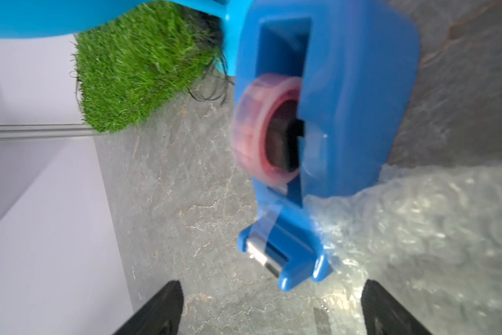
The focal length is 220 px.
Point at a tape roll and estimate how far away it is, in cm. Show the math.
Location: (265, 111)
Edge pixels: (231, 129), (292, 131)
Apparent span = sqrt((292 - 231)^2 + (131 - 129)^2) = 61 px
Actual span: about 2.2 cm
Distance = focal length * actual span / apparent span = 220 * 2.2 / 61 = 7.9 cm
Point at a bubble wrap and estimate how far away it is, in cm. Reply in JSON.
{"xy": [465, 238], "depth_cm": 8.4}
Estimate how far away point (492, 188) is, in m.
0.08
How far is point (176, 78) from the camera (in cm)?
18.9
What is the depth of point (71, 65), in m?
0.43
